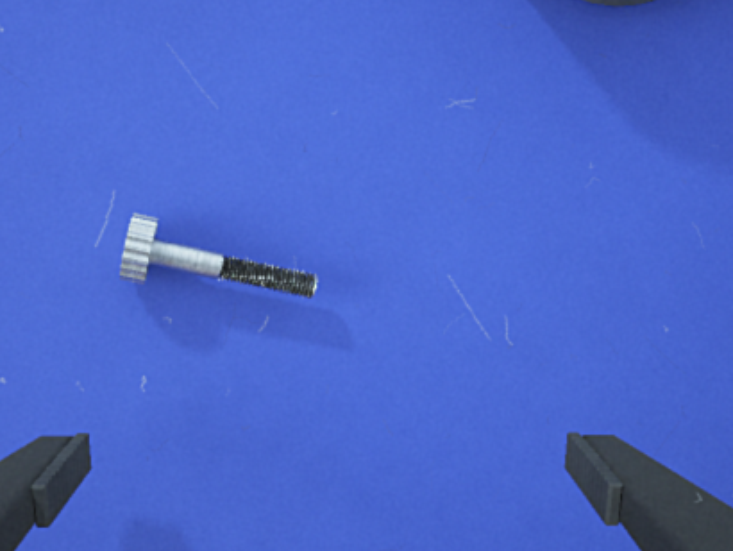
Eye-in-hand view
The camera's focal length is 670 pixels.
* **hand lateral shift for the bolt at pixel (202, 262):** 1.0 inches left
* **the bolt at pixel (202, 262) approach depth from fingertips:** 0.8 inches
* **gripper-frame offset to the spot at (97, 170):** 2.0 inches left, then 2.0 inches up, then 1.2 inches forward
